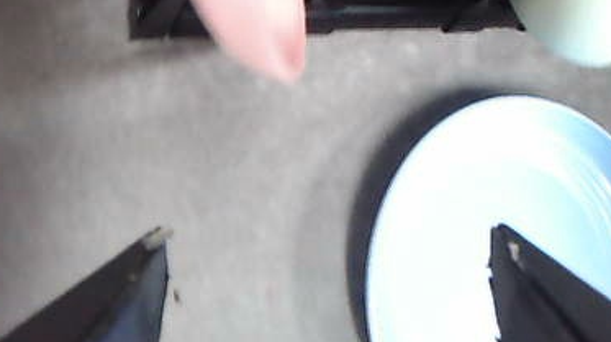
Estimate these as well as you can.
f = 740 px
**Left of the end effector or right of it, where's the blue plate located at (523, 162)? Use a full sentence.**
The blue plate located at (523, 162) lies to the gripper's right.

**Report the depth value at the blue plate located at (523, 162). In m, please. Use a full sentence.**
The depth at the blue plate located at (523, 162) is 0.414 meters.

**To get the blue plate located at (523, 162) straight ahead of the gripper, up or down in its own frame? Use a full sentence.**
To aim directly at the blue plate located at (523, 162), the end effector must shift, in its own frame, down.

